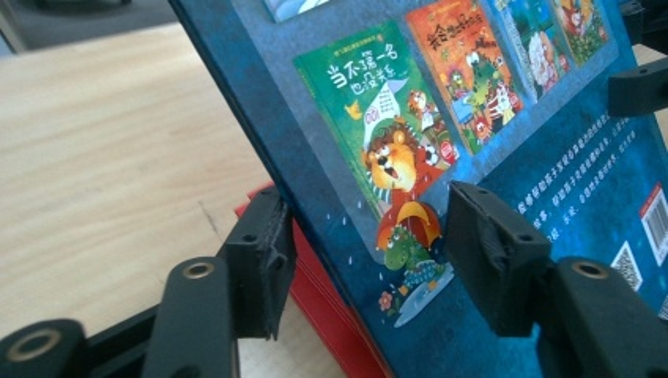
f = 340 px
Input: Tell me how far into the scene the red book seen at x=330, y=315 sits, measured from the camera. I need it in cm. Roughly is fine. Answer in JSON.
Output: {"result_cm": 18}
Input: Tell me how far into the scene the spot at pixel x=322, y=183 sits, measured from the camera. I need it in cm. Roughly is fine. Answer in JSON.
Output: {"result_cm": 8}
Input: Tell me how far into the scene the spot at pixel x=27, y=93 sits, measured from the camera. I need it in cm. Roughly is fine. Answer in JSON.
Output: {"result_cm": 30}
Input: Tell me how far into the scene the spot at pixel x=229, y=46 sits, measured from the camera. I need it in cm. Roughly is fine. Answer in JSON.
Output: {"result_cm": 8}
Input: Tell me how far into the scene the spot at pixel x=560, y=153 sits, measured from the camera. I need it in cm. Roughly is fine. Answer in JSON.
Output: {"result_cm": 15}
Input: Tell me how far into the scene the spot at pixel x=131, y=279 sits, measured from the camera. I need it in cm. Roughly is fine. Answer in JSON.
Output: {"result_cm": 21}
